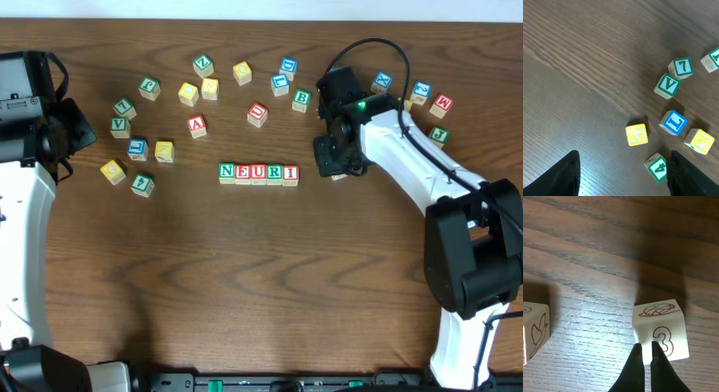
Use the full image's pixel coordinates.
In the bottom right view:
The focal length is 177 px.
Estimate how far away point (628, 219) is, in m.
0.113
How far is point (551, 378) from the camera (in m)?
0.147
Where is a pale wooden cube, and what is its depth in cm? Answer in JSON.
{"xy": [660, 326], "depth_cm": 10.6}
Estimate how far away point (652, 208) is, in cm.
11.1
